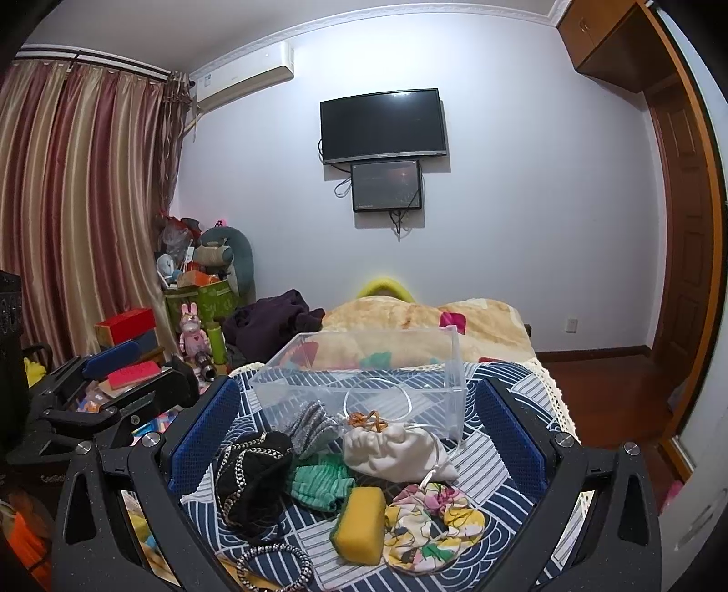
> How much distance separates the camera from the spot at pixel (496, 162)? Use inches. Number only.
53.3
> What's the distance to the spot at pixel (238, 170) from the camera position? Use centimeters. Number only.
175.1
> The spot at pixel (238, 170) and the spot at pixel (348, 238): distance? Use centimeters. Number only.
98.1
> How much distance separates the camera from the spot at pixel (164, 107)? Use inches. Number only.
56.9
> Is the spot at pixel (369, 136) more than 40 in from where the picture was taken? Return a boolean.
true
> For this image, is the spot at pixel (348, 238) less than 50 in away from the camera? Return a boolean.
false
